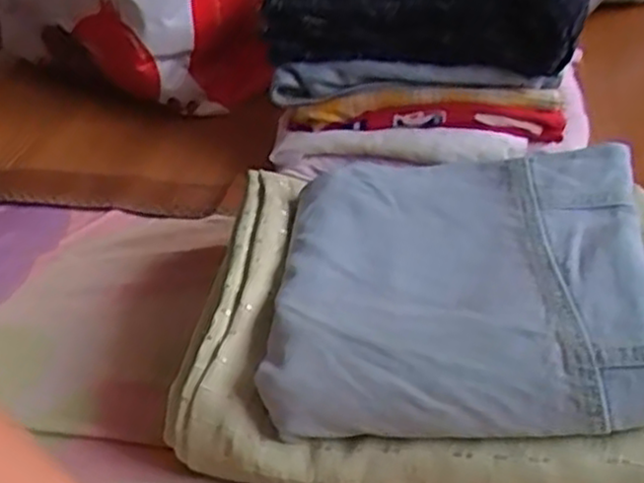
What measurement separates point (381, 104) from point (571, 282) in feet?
1.030

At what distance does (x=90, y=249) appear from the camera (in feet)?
2.329

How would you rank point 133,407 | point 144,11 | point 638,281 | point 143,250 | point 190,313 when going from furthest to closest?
point 144,11 > point 143,250 > point 190,313 > point 133,407 > point 638,281

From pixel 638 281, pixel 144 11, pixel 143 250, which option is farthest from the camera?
pixel 144 11

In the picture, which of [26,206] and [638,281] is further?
[26,206]

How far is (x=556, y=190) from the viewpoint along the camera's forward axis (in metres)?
0.553

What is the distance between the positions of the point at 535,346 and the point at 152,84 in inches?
23.09

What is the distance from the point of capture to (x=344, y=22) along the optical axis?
71.9 centimetres

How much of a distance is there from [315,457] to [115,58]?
57.8 centimetres

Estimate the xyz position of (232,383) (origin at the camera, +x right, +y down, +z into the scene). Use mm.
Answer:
(-58, 92, 493)

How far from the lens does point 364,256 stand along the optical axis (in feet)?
1.740

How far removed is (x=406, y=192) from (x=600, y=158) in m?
0.141

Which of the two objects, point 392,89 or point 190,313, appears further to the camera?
point 392,89

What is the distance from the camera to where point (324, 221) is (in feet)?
1.828

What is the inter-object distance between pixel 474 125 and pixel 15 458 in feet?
1.713

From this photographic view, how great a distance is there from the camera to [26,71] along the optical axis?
0.970 meters

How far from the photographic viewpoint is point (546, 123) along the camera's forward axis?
0.717 metres

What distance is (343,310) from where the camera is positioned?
0.488 m

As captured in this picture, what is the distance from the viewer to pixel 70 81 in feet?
3.068

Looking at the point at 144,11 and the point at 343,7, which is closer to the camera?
the point at 343,7

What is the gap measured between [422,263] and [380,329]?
7.0cm

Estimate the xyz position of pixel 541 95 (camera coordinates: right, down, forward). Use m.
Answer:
(0.204, -0.136, 0.716)

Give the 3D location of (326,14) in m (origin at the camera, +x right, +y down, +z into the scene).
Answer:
(0.004, -0.210, 0.706)
